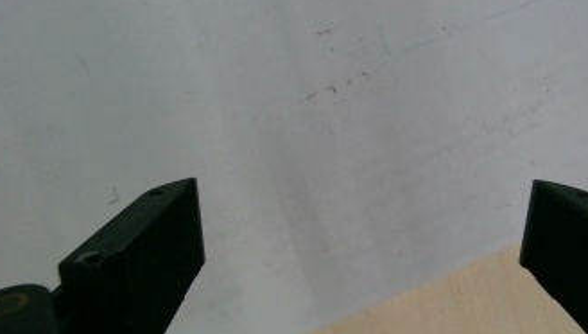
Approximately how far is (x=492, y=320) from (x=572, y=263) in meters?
0.18

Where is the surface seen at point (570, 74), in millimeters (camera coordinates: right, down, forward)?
(151, -51, 201)

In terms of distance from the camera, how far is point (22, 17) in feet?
0.60

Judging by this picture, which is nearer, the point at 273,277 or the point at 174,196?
the point at 174,196

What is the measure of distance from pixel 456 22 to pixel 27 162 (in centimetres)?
21.8

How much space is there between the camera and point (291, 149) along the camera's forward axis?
0.645 feet

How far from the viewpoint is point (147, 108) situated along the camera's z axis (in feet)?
0.62

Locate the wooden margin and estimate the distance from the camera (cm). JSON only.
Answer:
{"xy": [484, 320], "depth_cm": 22.5}

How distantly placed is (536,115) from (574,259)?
15.2 centimetres

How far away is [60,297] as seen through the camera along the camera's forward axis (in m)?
0.07

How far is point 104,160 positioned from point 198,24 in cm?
7.8

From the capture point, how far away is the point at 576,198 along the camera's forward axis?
79 mm

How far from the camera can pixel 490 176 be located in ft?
0.67

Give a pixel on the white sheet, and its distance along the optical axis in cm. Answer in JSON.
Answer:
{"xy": [305, 97], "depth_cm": 19.4}

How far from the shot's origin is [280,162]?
0.646ft

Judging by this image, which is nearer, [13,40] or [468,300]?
[13,40]

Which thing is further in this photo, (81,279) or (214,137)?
(214,137)

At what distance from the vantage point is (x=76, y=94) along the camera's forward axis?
188mm

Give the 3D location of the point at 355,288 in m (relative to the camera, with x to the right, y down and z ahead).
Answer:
(0.034, 0.065, 0.206)
